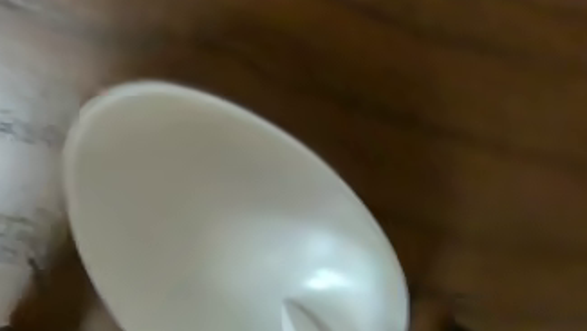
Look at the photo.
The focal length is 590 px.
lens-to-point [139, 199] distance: 3.1 inches.
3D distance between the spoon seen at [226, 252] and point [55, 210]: 1.0 inches.
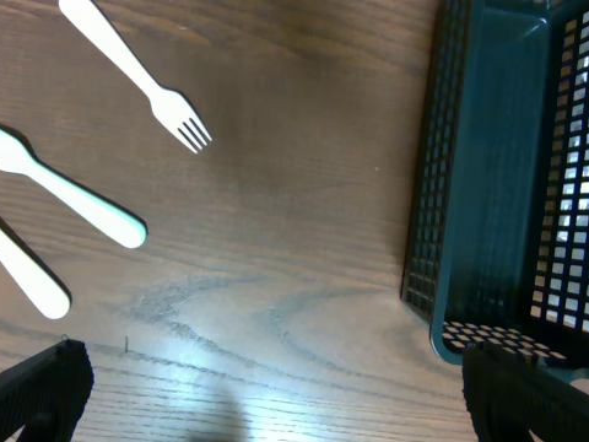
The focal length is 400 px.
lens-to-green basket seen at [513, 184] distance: 13.7 inches.
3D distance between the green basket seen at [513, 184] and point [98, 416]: 15.4 inches.
